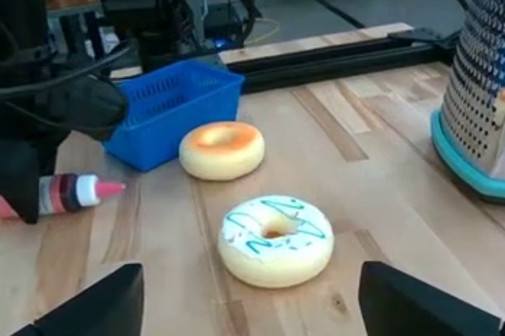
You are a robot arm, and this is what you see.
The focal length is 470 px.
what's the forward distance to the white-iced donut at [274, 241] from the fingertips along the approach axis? 19.5 centimetres
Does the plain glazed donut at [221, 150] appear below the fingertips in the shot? no
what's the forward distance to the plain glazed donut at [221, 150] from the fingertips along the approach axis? 32.9 centimetres
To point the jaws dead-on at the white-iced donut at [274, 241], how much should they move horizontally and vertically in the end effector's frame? right 2.8 centimetres and down 7.6 centimetres
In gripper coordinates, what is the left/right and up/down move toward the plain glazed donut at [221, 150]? left 0.7 centimetres and down 4.6 centimetres
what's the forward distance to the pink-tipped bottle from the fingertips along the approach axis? 30.3 centimetres
